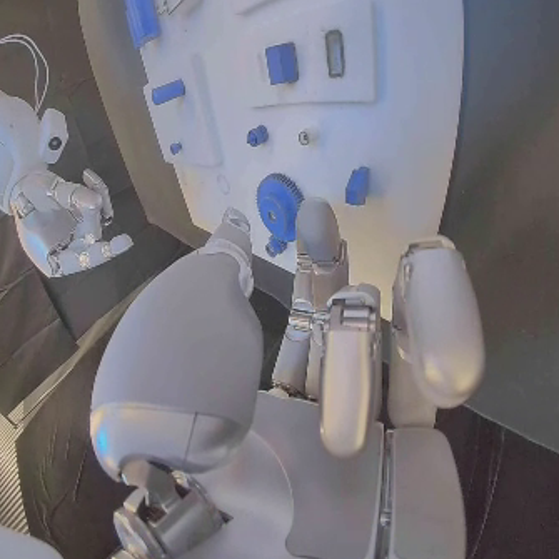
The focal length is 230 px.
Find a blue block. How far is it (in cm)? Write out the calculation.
Location: (281, 59)
Edge pixels: (279, 45), (285, 83)
Apparent size = √((285 - 279)² + (83 - 45)²) = 38 px
Real size ≈ 2.2 cm
Distance from the camera = focal length × real size / apparent size = 230 × 2.2 / 38 = 13.3 cm
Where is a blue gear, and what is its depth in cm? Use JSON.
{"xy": [281, 197], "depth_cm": 21.2}
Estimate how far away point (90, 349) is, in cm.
96.8
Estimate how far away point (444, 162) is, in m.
0.109
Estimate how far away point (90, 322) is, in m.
1.094
